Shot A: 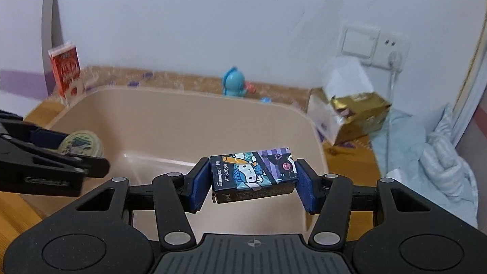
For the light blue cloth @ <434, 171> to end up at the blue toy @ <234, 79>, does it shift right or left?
left
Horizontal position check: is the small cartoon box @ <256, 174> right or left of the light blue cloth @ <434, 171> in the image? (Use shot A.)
left
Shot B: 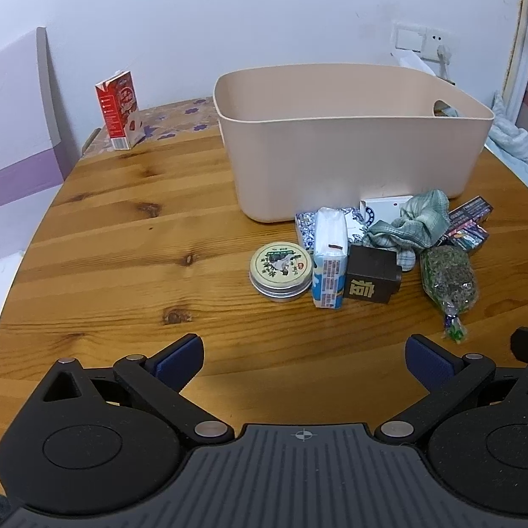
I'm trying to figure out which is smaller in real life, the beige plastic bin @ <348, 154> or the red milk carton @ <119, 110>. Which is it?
red milk carton
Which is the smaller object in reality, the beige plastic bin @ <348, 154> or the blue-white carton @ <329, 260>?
blue-white carton
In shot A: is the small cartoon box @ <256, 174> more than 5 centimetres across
no
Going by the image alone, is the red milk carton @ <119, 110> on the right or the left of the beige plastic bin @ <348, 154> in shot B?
left
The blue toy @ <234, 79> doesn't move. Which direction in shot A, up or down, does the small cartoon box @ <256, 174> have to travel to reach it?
up
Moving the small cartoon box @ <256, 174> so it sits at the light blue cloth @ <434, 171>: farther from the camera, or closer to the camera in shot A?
farther
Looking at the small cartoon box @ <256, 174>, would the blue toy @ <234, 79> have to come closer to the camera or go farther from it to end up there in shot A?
closer
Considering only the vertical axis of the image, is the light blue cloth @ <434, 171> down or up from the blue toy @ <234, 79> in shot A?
down
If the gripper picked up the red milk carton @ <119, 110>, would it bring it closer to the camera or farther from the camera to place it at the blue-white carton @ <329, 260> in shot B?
closer
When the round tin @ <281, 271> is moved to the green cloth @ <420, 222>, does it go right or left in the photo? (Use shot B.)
right
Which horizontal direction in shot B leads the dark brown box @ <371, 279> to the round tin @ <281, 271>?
left
